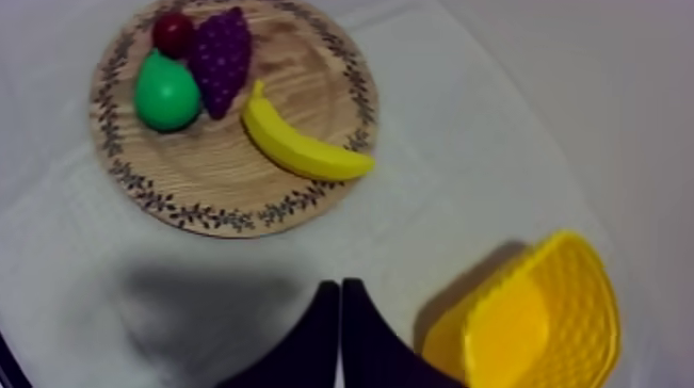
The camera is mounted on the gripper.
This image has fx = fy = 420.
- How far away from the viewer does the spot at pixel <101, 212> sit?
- 329 millimetres.
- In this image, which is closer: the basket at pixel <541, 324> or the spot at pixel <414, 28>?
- The basket at pixel <541, 324>.
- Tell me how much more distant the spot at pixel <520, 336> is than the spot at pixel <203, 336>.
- 109 millimetres.
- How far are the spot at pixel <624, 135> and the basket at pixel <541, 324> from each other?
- 281 millimetres.
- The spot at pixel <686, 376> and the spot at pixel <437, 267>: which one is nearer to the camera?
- The spot at pixel <437, 267>.
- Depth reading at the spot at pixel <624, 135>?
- 473 millimetres.
